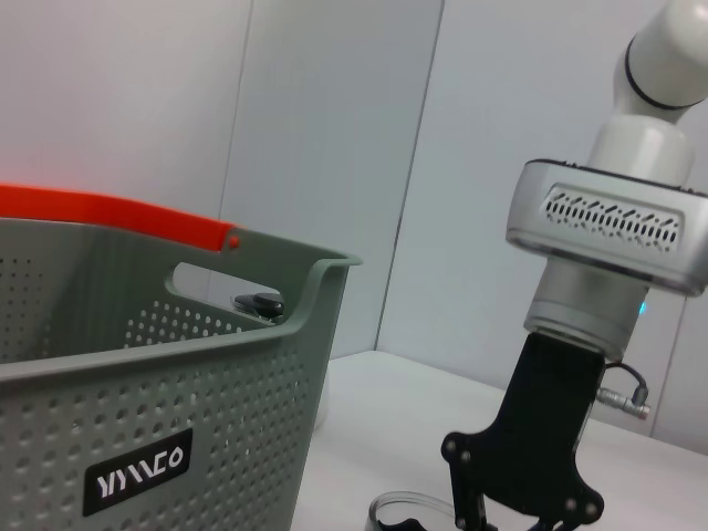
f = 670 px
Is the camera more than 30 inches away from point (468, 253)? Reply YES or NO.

YES.

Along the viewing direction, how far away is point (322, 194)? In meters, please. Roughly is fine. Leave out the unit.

0.82

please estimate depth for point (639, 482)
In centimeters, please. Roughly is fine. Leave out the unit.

69

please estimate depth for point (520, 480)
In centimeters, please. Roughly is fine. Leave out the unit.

40

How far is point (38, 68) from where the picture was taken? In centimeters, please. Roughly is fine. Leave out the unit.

48

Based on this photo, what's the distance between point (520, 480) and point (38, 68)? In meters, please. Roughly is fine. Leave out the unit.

0.43

